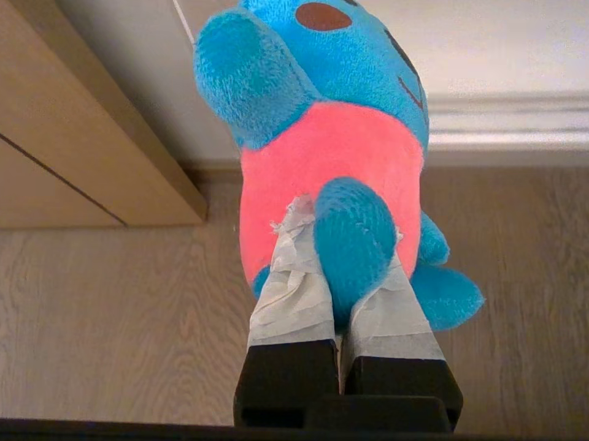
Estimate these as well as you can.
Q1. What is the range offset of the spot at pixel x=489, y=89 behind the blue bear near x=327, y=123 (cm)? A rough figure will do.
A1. 58 centimetres.

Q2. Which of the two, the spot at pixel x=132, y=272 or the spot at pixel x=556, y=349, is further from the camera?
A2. The spot at pixel x=132, y=272.

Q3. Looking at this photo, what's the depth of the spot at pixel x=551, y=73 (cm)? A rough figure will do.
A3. 70 centimetres.

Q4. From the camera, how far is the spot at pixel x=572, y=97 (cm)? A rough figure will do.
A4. 69 centimetres.

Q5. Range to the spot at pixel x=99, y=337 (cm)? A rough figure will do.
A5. 69 centimetres.

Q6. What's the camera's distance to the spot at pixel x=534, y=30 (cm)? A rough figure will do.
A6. 74 centimetres.

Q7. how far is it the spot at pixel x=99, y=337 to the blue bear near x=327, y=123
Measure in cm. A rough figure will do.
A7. 70 centimetres.

